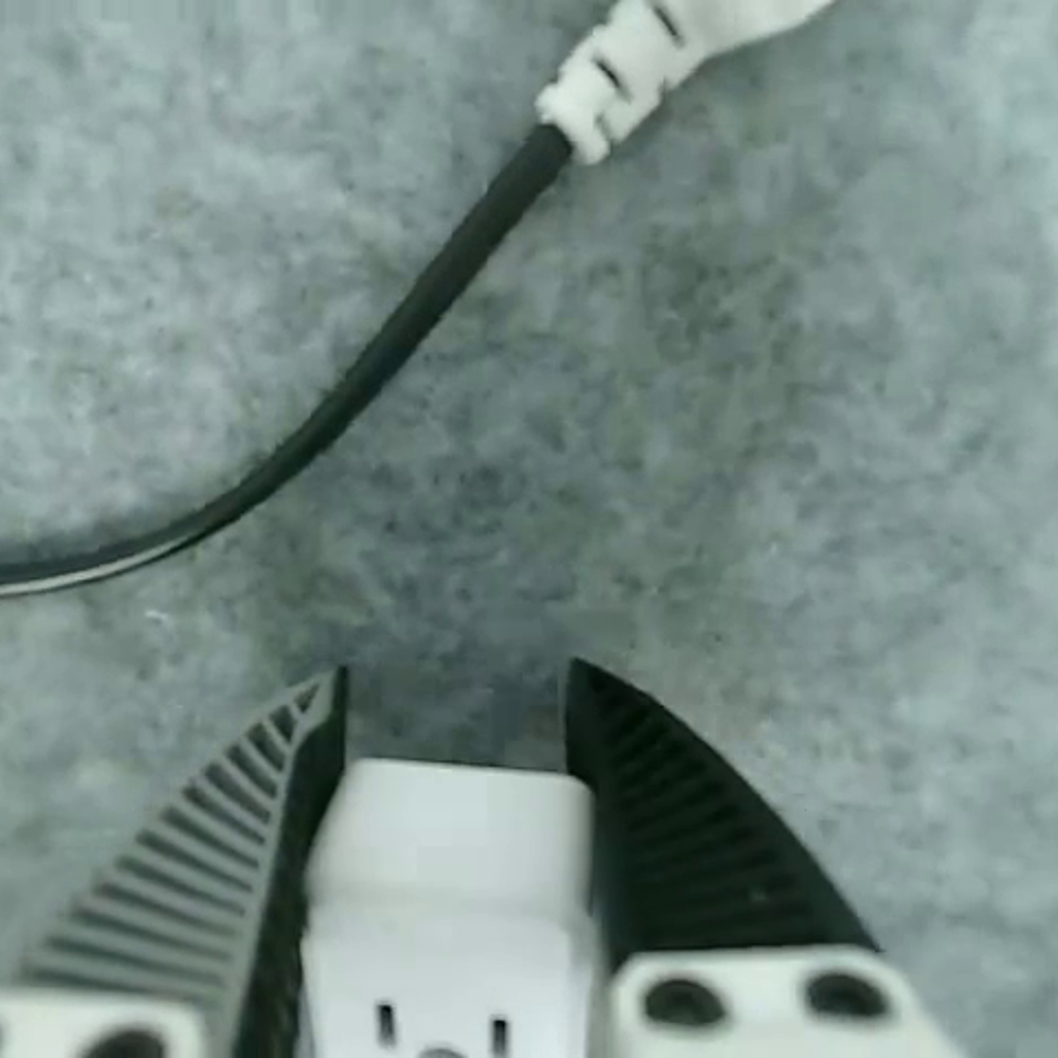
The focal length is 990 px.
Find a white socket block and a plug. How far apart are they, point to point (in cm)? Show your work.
White socket block: at (450, 931), depth ~ 9.2 cm
Plug: at (646, 49), depth ~ 11.1 cm
Difference across the image ~ 9.3 cm
Depth difference = 11.1 - 9.2 = 1.9 cm
Total distance = sqrt(difference across the image**2 + depth difference**2) = sqrt(9.3**2 + 1.9**2) = 9.5 cm
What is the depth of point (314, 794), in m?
0.10
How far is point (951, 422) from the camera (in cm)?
13.0
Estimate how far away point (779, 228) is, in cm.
12.2
